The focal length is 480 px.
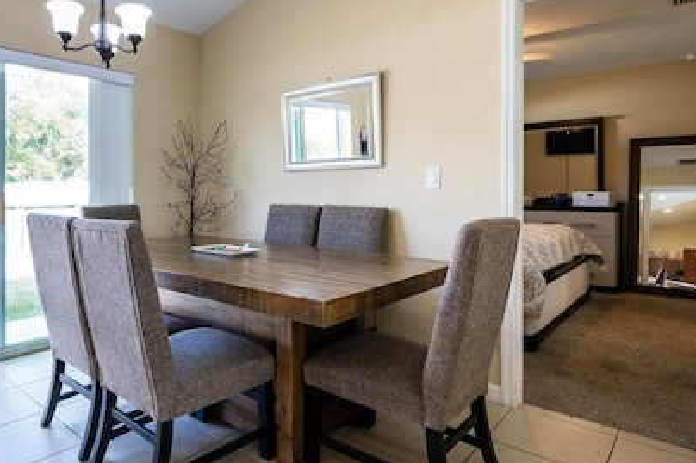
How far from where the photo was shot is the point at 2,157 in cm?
282

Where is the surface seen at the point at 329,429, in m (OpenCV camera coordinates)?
(-0.09, 0.89, 2.17)

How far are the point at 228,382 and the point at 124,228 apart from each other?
682mm

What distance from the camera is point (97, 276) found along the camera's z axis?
4.94 feet

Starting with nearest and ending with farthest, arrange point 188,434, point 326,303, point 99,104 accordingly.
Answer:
point 326,303, point 188,434, point 99,104

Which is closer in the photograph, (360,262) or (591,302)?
(360,262)

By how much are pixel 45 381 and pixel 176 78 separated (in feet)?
8.37

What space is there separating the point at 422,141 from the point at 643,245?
154 inches

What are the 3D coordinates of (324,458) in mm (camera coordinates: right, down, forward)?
(-107, 930, 1980)

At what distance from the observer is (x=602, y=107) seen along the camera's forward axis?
5.83 metres

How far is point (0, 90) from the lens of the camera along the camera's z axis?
2.79 meters

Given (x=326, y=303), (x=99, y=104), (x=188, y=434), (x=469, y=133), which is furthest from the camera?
(x=99, y=104)

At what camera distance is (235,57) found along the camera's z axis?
3802 mm

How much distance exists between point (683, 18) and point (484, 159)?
282 centimetres

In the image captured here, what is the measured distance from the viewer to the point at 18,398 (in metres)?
2.34

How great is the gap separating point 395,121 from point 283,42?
1195 millimetres

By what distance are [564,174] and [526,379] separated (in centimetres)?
386

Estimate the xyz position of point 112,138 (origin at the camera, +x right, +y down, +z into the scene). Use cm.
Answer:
(-180, -71, 342)

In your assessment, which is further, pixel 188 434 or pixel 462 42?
pixel 462 42

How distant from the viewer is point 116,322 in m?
1.49

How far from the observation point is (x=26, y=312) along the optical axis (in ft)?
9.98

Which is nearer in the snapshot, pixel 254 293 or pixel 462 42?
pixel 254 293

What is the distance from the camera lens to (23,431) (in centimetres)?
202
